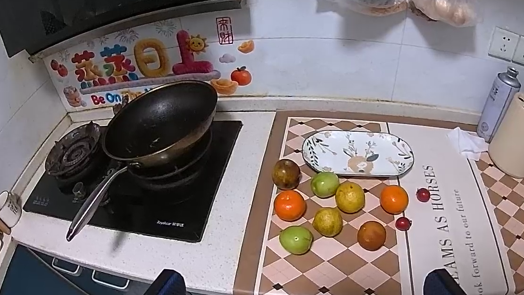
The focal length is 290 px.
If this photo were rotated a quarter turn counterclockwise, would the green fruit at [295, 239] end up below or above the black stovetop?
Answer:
above
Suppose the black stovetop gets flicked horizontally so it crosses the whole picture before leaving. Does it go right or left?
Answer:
right
